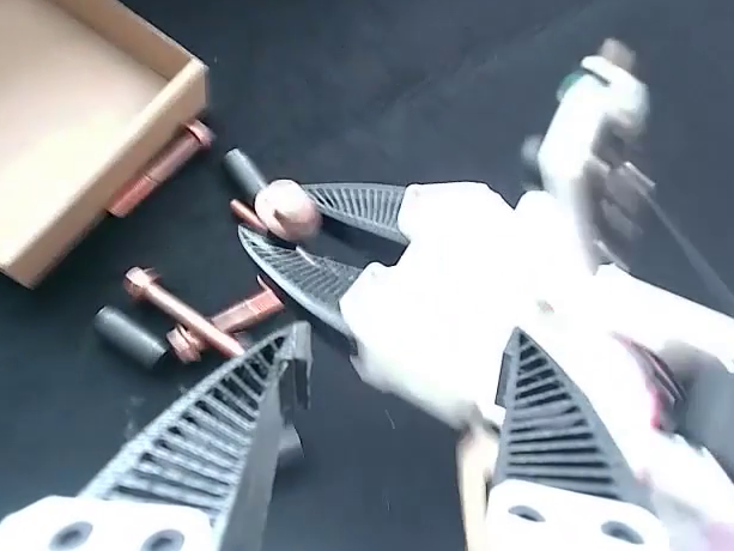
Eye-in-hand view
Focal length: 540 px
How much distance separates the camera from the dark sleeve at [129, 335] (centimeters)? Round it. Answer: 28 cm
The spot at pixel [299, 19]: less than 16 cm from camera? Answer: no
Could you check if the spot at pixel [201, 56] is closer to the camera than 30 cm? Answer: no
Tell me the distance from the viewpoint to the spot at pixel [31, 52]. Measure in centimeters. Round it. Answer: 31 cm
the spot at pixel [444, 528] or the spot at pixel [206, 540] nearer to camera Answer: the spot at pixel [206, 540]
